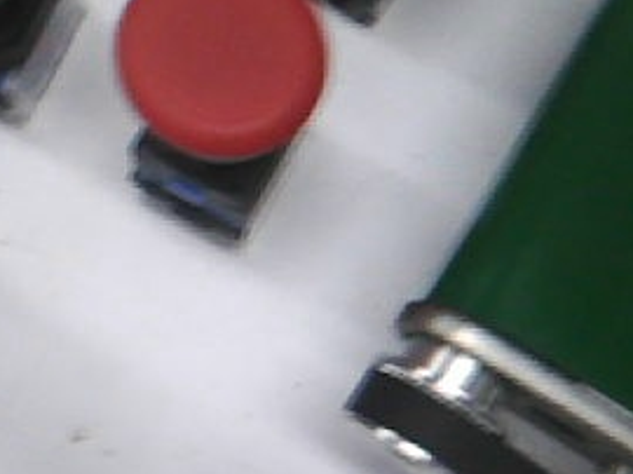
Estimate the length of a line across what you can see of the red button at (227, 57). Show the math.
Real span: about 3.6 cm
Edge pixels: (118, 57), (324, 57)
Apparent span = 324 - 118 = 206 px
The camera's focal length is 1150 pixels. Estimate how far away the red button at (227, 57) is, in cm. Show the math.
Distance = focal length * real span / apparent span = 1150 * 3.6 / 206 = 20.1 cm
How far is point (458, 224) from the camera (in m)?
0.271
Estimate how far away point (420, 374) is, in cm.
19.7
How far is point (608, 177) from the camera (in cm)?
20.1
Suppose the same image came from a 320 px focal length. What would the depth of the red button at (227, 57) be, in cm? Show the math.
Distance = focal length * real span / apparent span = 320 * 3.6 / 206 = 5.6 cm
